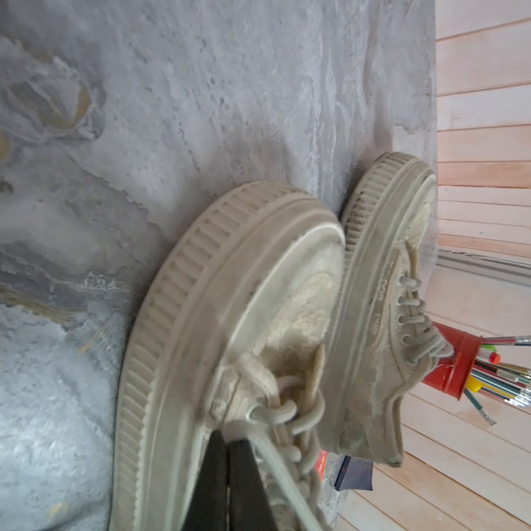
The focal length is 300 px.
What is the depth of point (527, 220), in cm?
53.1
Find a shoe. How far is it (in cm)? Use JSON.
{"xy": [225, 349], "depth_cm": 10.1}
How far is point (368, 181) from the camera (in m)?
0.227
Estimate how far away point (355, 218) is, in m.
0.228
